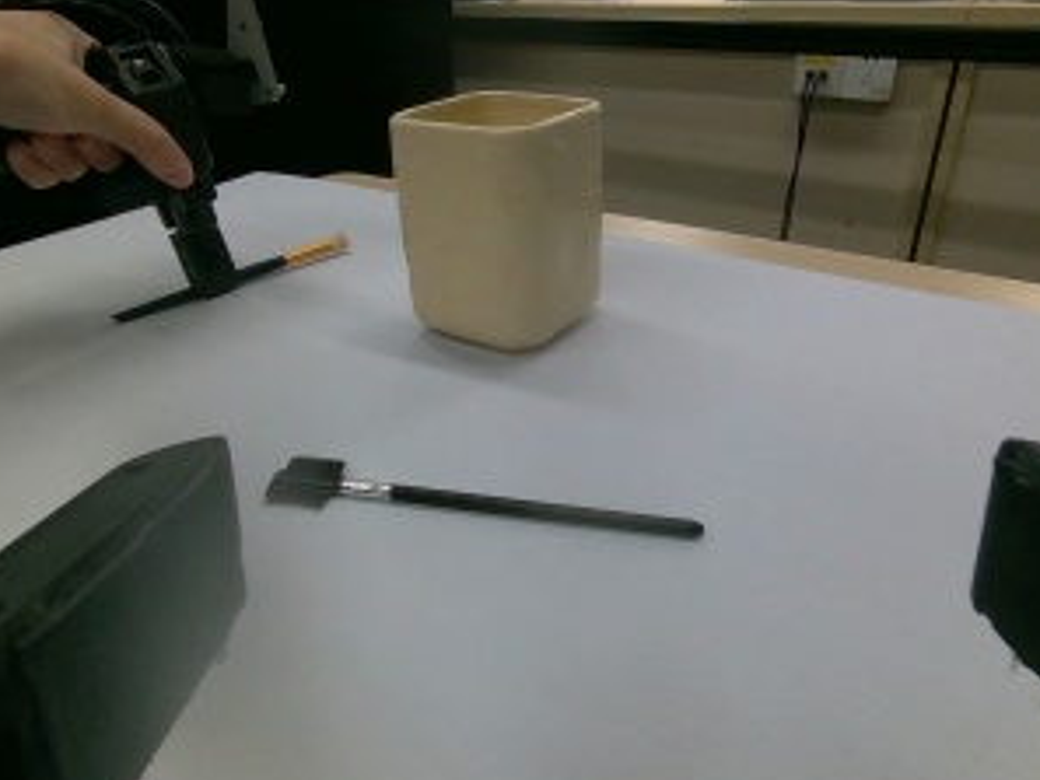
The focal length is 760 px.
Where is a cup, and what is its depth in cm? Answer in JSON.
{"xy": [495, 152], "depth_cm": 32.5}
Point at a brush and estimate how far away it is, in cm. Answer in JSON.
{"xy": [309, 480], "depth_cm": 29.4}
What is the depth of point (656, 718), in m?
0.204
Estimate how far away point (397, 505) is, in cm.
28.6
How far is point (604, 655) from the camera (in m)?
0.223
